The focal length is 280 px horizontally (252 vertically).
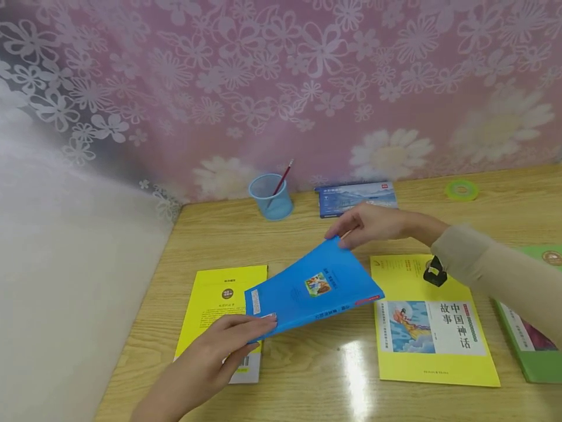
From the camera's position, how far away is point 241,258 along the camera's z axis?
26.05 inches

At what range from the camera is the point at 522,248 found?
500 millimetres

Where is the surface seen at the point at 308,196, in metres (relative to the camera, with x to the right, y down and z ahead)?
(0.074, -0.042, 0.731)

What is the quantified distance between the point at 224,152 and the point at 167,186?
0.739 feet

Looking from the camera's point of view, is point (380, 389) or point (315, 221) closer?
point (380, 389)

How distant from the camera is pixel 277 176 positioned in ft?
2.32

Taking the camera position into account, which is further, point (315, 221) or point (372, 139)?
point (315, 221)

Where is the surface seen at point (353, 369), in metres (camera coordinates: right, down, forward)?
(0.118, 0.286, 0.449)

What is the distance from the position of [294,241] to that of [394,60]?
1.431ft

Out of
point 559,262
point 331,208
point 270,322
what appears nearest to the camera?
point 270,322

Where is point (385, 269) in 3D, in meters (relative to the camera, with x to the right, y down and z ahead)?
(0.204, 0.128, 0.536)

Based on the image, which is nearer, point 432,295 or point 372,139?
point 432,295

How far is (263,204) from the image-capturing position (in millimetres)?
700

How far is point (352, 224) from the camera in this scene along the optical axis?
48.6 cm

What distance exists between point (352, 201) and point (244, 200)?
301 millimetres

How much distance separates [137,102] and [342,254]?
49.8 cm

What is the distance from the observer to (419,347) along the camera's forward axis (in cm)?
43.8

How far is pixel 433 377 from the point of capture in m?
0.41

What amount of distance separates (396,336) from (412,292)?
0.291 feet

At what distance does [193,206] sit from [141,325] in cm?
36.1

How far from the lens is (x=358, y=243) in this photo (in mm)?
475

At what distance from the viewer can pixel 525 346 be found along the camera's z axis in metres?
0.40

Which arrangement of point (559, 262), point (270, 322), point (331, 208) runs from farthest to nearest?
point (331, 208), point (559, 262), point (270, 322)
